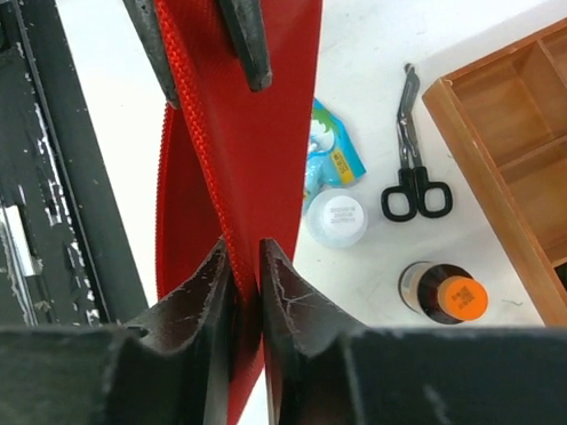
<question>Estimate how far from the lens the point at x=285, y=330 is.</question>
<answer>7.6 cm.</answer>
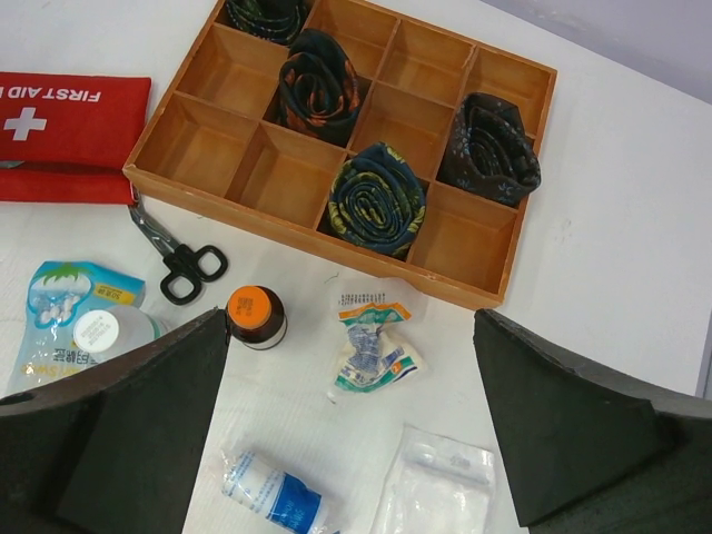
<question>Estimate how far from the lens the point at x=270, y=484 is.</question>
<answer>33.1 cm.</answer>
